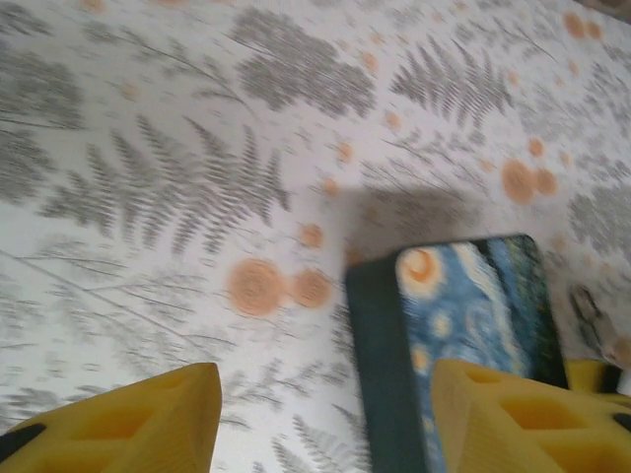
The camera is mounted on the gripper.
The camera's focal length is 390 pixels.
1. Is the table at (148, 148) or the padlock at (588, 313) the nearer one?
the table
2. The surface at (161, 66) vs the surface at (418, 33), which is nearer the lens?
the surface at (161, 66)
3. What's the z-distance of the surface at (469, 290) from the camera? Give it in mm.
244 millimetres
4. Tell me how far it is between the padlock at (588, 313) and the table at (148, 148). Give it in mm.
440 millimetres
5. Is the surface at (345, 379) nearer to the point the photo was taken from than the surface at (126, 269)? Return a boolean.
false
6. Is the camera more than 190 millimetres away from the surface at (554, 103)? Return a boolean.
true
